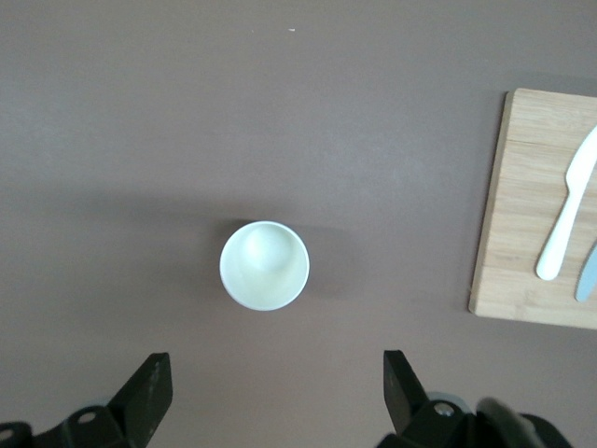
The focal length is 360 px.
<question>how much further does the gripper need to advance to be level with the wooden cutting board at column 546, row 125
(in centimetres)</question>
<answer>about 21.1 cm</answer>
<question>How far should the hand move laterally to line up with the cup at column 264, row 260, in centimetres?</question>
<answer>2.4 cm to the left</answer>
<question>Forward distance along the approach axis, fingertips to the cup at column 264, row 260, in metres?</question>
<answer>about 0.204 m</answer>
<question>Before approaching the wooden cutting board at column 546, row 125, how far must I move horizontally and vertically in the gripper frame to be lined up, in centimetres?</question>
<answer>26.0 cm to the right; 13.7 cm up</answer>
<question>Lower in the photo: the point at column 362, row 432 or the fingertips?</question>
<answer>the point at column 362, row 432</answer>
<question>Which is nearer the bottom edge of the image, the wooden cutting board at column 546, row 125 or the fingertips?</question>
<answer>the fingertips</answer>
